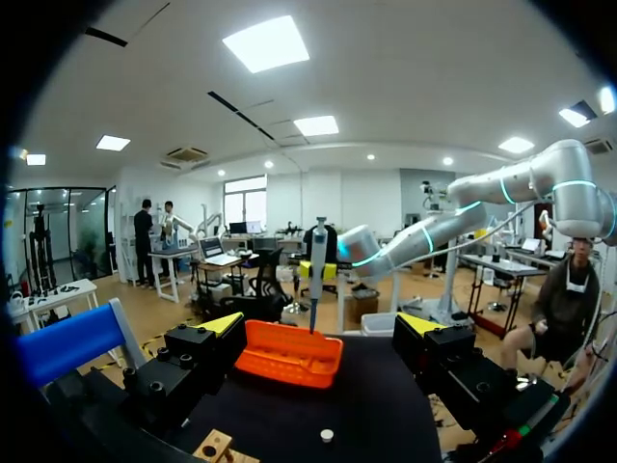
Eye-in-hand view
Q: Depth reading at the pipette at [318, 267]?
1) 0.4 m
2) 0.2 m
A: 1
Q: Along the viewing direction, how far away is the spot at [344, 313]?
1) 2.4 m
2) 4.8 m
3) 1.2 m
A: 1
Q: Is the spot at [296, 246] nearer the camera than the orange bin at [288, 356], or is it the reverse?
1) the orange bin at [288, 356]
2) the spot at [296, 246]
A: 1
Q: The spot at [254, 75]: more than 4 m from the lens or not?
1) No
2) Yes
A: 1
